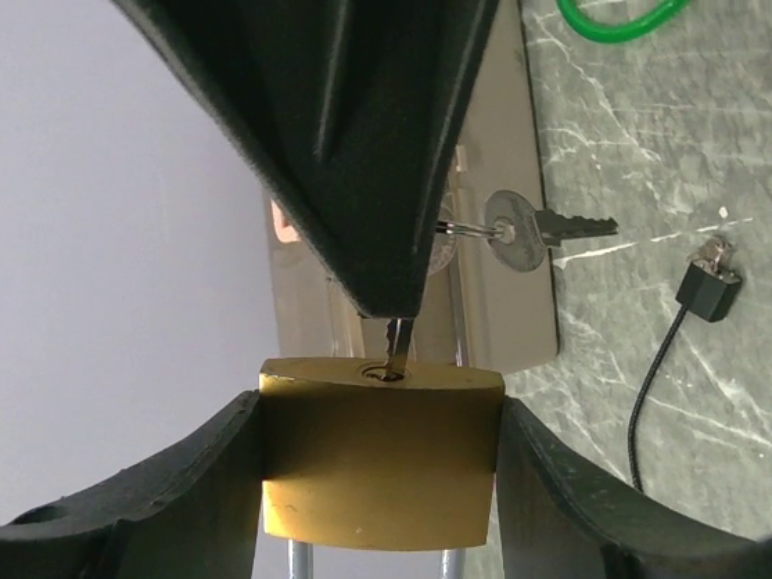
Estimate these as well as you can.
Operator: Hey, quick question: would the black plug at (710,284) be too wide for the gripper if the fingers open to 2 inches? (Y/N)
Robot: N
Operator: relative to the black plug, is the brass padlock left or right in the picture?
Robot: left
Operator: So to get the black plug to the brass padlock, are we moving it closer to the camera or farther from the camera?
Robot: closer
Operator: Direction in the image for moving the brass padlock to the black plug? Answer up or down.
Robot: up
